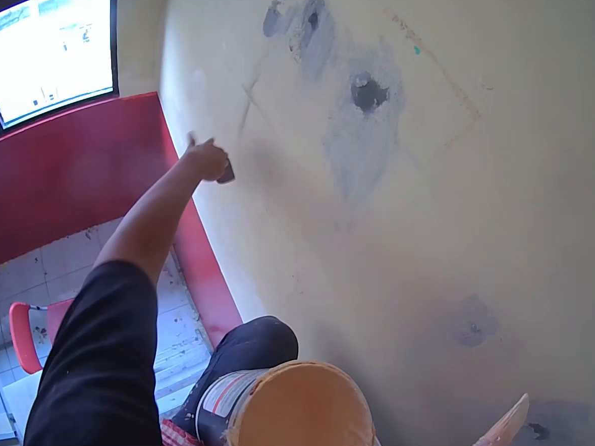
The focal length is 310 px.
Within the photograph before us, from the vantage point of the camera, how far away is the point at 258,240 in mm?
780

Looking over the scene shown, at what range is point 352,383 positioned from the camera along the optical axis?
320mm

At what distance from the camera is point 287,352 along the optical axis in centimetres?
52.1

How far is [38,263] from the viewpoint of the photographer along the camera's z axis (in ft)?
6.136

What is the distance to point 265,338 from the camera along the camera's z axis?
488 millimetres

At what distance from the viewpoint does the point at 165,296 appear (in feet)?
7.509

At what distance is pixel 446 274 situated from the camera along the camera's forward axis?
0.321m

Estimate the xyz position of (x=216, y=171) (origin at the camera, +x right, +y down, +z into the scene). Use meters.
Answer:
(-0.151, -0.099, 0.562)

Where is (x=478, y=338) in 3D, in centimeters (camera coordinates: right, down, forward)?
(20.7, 12.7, 29.2)

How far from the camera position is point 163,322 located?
2.192 meters

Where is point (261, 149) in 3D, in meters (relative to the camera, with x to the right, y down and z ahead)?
(-0.076, -0.155, 0.640)

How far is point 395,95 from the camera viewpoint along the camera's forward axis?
32.2 cm
